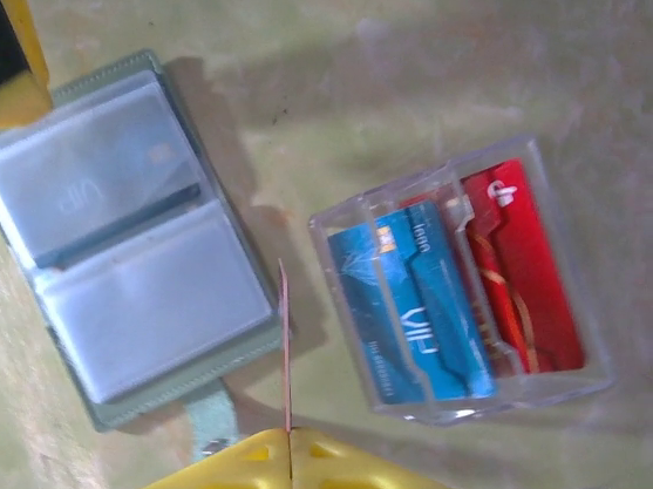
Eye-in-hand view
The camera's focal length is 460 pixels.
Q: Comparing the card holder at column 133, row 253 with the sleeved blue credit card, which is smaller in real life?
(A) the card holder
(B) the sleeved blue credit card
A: (B)
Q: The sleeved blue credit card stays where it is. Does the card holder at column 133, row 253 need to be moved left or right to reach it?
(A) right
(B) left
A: (A)
